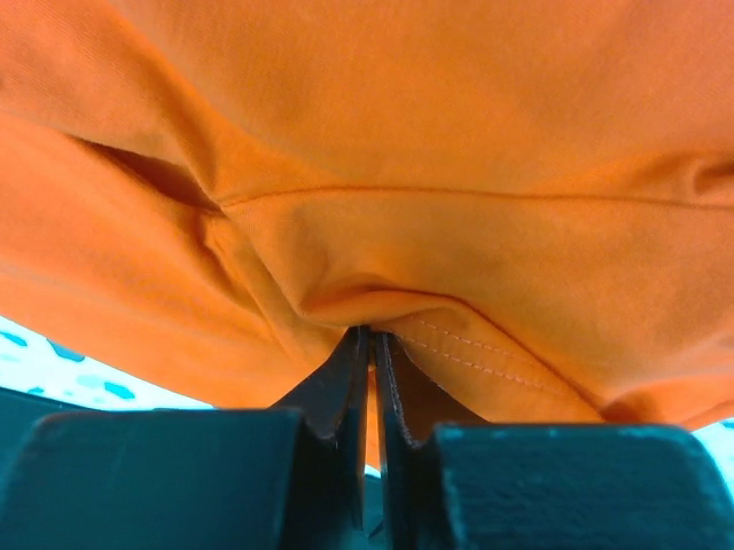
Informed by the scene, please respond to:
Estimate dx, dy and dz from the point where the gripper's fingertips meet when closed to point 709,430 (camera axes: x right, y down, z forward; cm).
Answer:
(14.4, 4.6, 4.2)

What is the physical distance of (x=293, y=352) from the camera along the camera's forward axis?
0.151m

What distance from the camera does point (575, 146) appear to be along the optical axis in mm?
92

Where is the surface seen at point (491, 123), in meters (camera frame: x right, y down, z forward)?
(0.023, -0.032, 0.091)

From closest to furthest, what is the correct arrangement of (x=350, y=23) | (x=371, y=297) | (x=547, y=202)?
1. (x=350, y=23)
2. (x=547, y=202)
3. (x=371, y=297)

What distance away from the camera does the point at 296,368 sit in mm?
161

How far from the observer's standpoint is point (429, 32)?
0.082 m

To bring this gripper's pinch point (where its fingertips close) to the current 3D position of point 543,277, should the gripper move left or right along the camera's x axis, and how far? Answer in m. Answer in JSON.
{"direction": "right", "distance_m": 0.043}

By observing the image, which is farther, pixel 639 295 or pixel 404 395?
pixel 639 295

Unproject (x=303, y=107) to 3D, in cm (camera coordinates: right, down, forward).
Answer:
(-1.5, -3.6, 9.3)

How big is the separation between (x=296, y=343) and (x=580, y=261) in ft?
0.288

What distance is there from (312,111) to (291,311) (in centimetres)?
6.4

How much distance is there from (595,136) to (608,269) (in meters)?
0.034

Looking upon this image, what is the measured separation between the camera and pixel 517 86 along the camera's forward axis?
8.6 centimetres

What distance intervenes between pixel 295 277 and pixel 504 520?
0.100 meters

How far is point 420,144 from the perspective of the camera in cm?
9.7

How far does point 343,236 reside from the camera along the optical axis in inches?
4.54

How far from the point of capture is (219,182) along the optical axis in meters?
0.109

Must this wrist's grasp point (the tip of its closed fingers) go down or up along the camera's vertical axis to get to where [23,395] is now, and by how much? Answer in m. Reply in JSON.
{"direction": "down", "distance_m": 0.037}

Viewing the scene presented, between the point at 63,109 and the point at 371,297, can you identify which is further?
the point at 371,297

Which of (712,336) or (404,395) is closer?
(404,395)

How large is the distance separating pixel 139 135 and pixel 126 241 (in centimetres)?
4.3

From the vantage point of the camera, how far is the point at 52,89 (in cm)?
9.5

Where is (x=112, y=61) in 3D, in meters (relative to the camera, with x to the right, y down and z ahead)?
(-0.054, -0.045, 0.091)

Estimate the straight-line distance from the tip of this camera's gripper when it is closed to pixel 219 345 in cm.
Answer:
5.5

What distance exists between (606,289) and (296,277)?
0.080 meters

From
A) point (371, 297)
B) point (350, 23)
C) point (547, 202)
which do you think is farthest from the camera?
point (371, 297)
